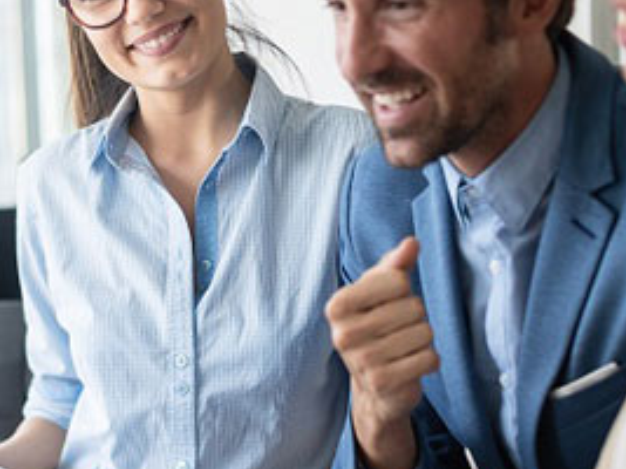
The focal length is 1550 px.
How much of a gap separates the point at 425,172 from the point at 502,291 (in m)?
0.19

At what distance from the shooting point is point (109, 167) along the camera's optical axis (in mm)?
2182

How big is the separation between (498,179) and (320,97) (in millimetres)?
3165

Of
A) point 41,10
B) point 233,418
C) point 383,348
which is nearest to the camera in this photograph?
point 383,348

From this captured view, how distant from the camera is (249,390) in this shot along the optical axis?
2.05 m

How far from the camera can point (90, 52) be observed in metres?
2.34

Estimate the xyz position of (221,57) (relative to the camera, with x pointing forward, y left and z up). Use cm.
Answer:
(220, 13, 25)

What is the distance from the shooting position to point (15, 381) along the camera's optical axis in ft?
13.9

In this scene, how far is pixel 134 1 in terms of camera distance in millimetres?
2105

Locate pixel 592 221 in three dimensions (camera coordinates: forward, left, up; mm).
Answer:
(1596, -274, 13)

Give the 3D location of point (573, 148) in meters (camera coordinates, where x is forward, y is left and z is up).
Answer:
(1.64, -0.26, 0.09)

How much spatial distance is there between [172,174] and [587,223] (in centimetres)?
75

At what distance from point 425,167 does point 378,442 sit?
31 cm

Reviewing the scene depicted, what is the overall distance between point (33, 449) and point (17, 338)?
199 cm

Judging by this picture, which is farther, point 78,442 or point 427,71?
point 78,442

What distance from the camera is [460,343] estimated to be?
172 centimetres

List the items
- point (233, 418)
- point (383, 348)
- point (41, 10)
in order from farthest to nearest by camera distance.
point (41, 10), point (233, 418), point (383, 348)

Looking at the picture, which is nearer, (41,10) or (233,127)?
(233,127)

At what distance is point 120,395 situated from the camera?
6.87ft

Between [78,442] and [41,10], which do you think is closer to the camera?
[78,442]

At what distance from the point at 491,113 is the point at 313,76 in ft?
10.2

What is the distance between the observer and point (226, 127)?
2.18 metres

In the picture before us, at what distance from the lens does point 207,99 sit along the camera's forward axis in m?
2.18
